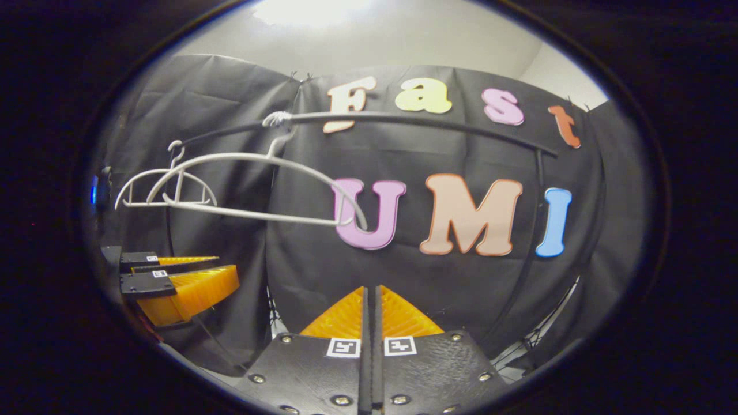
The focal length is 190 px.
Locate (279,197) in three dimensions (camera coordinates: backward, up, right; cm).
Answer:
(-84.5, 8.3, -45.6)

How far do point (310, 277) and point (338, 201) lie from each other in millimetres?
406

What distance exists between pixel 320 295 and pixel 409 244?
1.553ft

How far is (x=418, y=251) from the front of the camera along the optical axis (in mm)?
640

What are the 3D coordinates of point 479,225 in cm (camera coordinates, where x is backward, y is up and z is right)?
(-55.2, -4.9, 37.8)

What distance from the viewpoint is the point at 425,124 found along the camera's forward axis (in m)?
0.244

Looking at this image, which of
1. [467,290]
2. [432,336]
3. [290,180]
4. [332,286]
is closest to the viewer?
[432,336]

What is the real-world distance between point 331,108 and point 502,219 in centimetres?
92.5

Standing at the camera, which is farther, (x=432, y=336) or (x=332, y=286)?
(x=332, y=286)

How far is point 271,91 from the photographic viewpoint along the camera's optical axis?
72.7 cm

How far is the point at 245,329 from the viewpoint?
618 mm

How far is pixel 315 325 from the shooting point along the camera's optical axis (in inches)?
3.50

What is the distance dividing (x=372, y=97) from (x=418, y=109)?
241mm

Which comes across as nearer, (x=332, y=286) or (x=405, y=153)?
(x=405, y=153)

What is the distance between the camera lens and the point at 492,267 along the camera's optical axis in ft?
1.801

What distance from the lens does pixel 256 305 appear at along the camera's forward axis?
2.310 ft

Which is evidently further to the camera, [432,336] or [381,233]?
[381,233]

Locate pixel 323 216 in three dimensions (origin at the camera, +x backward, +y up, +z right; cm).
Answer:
(-76.6, -1.9, -19.9)

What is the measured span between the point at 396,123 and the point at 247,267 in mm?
907

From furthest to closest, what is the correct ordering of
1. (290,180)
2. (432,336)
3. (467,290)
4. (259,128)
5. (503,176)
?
(290,180), (467,290), (503,176), (259,128), (432,336)

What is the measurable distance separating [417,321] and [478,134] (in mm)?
304

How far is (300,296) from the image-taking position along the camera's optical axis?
0.759 m

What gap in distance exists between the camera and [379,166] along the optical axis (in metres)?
0.678
